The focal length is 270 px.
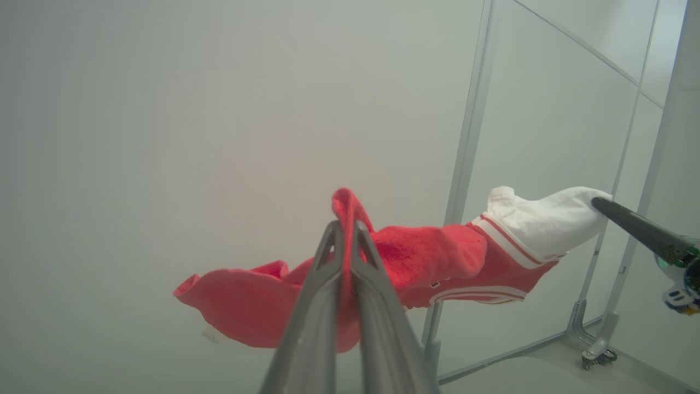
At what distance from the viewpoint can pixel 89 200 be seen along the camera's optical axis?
1.071 feet

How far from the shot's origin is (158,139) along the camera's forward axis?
0.306m

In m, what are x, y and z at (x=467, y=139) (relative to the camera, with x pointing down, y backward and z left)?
(-0.129, -0.491, -0.215)

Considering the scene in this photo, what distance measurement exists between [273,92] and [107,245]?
0.943 feet

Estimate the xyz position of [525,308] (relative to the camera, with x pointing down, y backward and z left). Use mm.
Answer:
(263, -703, -467)

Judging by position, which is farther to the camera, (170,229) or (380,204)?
(380,204)

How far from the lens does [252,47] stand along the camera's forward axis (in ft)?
1.042

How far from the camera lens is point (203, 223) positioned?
0.349m

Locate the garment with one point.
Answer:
[437,254]

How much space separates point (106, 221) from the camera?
0.325 meters

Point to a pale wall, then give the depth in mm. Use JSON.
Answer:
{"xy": [164, 110], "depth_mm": 305}

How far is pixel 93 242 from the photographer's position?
0.327m

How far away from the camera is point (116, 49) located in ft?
0.968

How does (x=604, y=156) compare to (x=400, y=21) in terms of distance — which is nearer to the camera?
(x=400, y=21)

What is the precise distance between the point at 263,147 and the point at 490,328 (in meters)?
0.669

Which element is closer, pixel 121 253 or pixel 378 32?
pixel 121 253

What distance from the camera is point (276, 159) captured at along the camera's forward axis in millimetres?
359

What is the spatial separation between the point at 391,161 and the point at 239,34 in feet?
0.875

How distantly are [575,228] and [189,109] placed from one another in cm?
41.9
